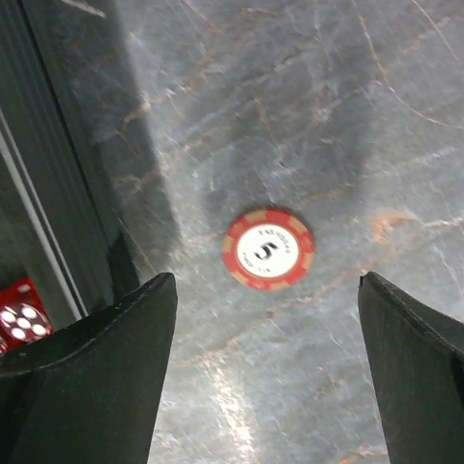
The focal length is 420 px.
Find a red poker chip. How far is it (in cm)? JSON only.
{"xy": [269, 239], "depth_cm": 18.0}
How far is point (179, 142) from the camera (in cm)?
16.3
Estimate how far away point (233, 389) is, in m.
0.22
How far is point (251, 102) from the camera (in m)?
0.16
